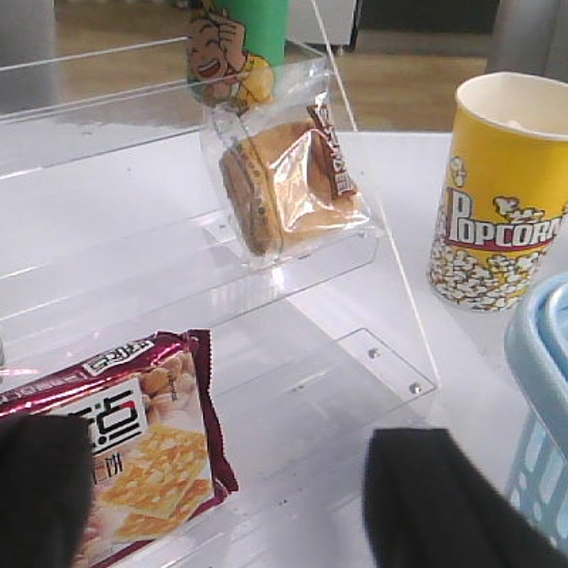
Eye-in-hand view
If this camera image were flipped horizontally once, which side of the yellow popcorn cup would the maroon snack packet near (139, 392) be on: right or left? right
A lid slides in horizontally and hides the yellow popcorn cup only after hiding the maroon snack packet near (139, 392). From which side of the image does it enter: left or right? left
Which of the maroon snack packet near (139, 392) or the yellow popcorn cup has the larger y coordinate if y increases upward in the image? the yellow popcorn cup
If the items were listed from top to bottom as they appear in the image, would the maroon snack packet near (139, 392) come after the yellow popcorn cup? yes
